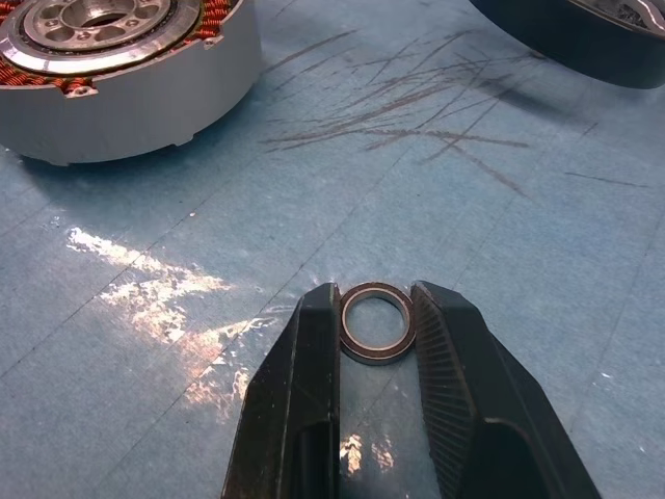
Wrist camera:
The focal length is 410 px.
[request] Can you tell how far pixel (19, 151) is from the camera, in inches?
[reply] I'd estimate 4.6 in.
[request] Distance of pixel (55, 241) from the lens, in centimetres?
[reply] Its depth is about 11.7 cm.
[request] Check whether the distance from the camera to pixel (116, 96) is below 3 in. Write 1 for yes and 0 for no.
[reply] 0
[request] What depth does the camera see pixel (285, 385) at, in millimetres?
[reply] Depth: 67 mm.
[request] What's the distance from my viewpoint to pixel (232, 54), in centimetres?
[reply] It's 11.7 cm away.
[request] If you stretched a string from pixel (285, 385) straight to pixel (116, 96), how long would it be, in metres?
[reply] That's roughly 0.084 m.
